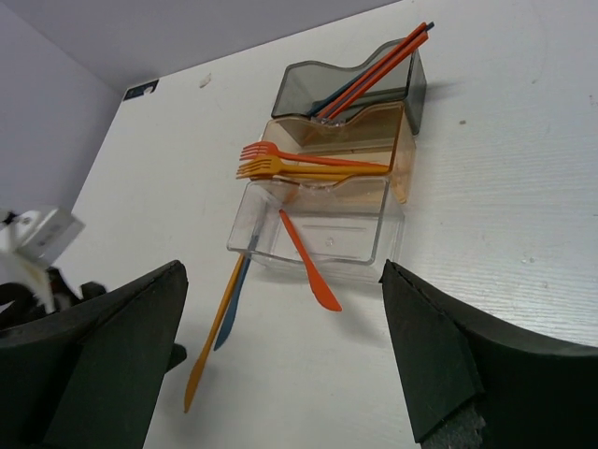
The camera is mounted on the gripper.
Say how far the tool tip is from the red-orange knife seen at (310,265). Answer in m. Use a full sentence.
The gap from the gripper tips to the red-orange knife seen at (310,265) is around 0.186 m.

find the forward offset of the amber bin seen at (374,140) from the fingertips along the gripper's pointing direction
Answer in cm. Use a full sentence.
Depth-wise, along the approach, the amber bin seen at (374,140) lies in front of the fingers by 25.1 cm.

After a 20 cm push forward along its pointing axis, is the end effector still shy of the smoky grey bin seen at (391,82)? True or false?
True

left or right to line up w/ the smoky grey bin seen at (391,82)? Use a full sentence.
To grasp the smoky grey bin seen at (391,82), the jaws have to slide right.

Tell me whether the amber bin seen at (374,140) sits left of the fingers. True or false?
False

